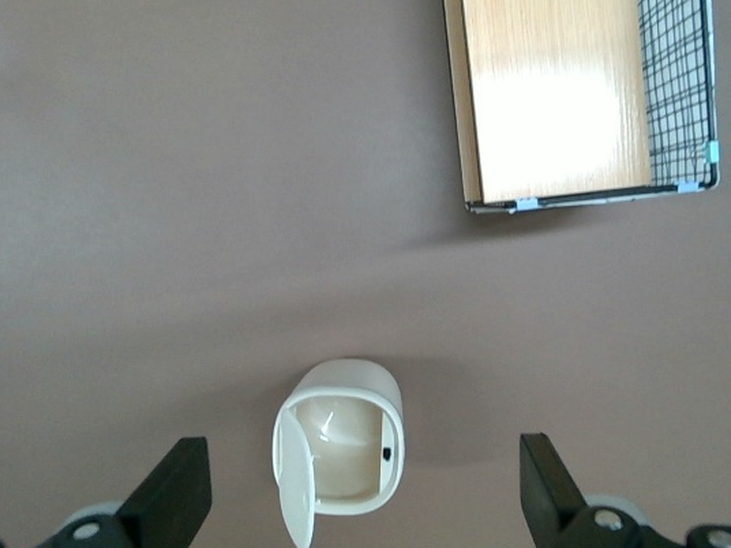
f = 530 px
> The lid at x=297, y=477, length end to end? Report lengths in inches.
4.7
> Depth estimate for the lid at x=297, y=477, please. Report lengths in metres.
0.526
